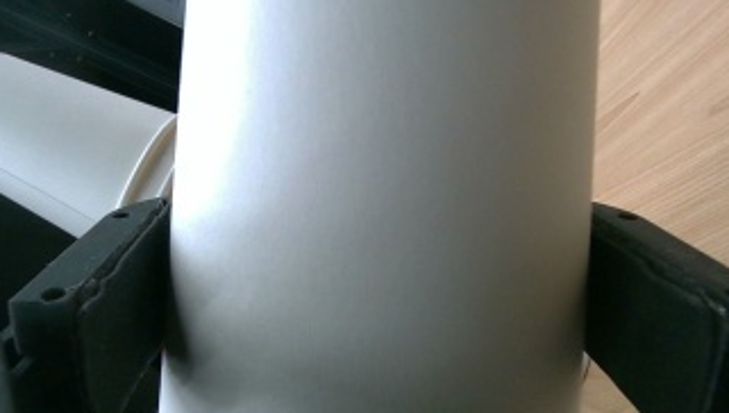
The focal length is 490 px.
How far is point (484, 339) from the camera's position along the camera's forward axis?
0.224ft

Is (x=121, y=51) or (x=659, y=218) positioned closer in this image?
(x=659, y=218)

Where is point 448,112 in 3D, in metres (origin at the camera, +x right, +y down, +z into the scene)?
(0.010, -0.012, 0.062)

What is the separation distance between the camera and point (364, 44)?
6.1cm

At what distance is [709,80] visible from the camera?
0.261 metres

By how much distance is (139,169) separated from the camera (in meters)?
0.213

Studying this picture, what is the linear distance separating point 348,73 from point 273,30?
0.039ft

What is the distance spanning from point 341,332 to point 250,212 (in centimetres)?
2.0

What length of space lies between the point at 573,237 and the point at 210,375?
57 millimetres

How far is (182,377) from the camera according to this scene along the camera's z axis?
76 mm

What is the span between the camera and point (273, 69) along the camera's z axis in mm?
63

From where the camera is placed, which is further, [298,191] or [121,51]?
[121,51]

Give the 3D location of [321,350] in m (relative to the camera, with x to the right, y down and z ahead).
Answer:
(-0.006, 0.019, 0.066)

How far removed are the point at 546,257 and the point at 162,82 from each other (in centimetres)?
181.7

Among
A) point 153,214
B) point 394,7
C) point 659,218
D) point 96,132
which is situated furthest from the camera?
point 659,218

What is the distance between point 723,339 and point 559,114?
34 mm

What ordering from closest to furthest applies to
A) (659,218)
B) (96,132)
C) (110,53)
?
1. (96,132)
2. (659,218)
3. (110,53)

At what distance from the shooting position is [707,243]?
0.730 feet

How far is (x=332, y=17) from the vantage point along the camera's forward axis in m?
0.061

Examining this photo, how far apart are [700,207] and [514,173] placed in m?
0.213

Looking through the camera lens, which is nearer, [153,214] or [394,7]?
[394,7]

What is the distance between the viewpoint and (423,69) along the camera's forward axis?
6.1 cm

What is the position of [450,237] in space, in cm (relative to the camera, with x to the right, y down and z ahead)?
(1.1, 0.4, 6.4)
